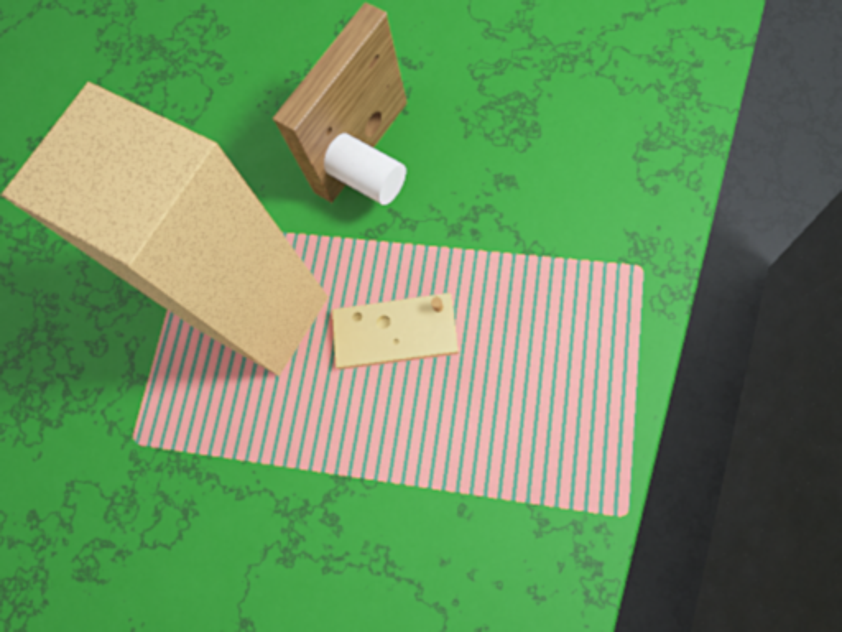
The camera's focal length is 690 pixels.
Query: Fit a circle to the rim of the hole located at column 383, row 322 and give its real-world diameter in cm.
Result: 1.2 centimetres
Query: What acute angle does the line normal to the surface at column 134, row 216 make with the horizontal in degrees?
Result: 90 deg
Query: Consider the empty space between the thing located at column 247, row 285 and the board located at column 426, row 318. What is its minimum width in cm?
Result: 1.2 centimetres
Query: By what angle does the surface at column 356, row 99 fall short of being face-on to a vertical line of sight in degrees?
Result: 90 deg
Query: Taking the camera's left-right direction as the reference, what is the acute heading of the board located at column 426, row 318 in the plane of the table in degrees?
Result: 6 deg
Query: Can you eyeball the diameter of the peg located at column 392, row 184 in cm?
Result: 3.7 centimetres
